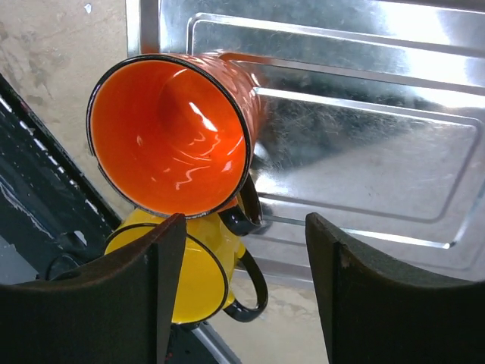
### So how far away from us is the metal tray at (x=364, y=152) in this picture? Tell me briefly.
Maybe 233mm.

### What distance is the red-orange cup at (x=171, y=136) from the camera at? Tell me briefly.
It's about 229mm away.

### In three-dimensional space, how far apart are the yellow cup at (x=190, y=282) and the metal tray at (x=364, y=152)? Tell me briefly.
approx 162mm

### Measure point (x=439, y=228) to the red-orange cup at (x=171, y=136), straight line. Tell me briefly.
Best guess: 237mm.

